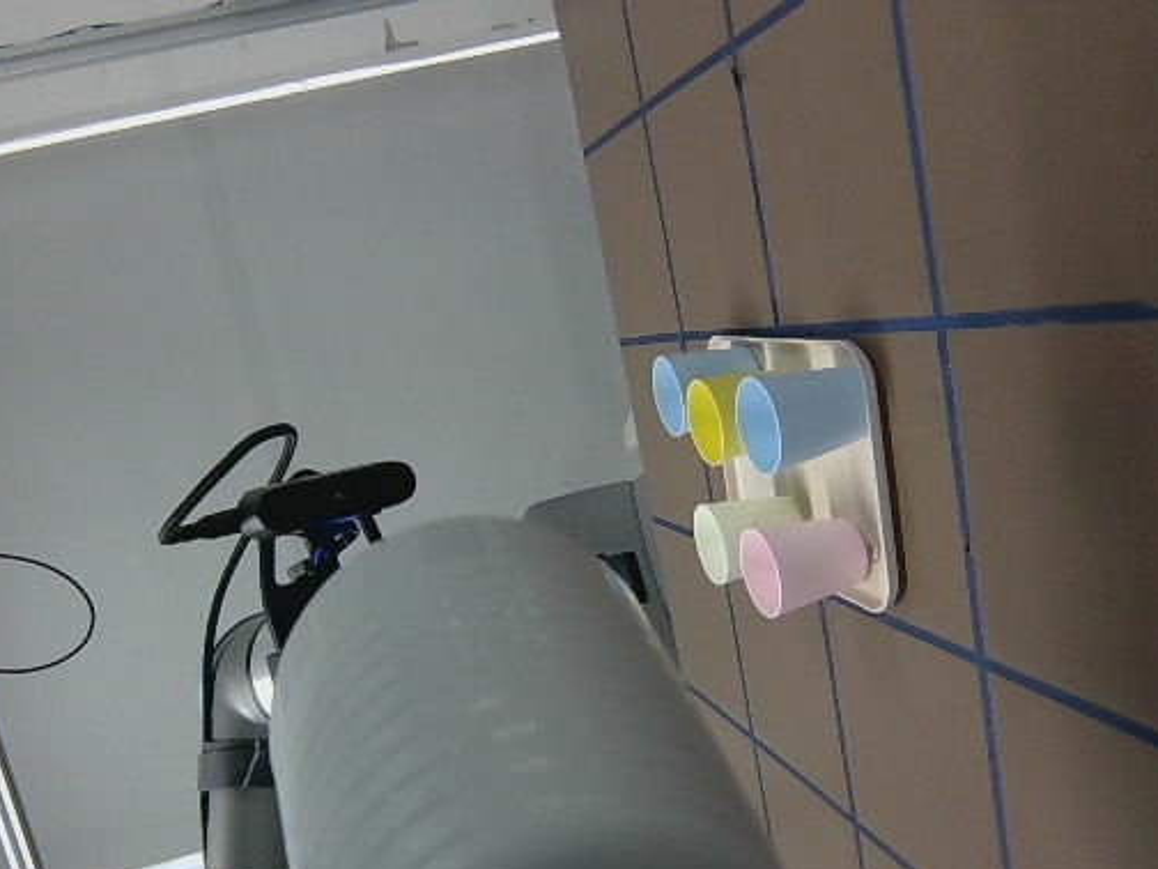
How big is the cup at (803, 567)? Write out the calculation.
Physical size ≈ 10.0 cm
Opposite edges: (743, 576), (868, 558)
Apparent size = √((868 − 743)² + (576 − 558)²) = 126 px
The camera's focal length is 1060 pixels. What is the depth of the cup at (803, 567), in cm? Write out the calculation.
Depth = focal length × physical size ÷ apparent size = 1060 × 10.0 ÷ 126 = 84.1 cm
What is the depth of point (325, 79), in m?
2.16
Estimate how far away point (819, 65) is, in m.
0.75
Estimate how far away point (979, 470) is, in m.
0.69
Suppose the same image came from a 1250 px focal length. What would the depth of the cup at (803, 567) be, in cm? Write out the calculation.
Depth = focal length × physical size ÷ apparent size = 1250 × 10.0 ÷ 126 = 99.2 cm
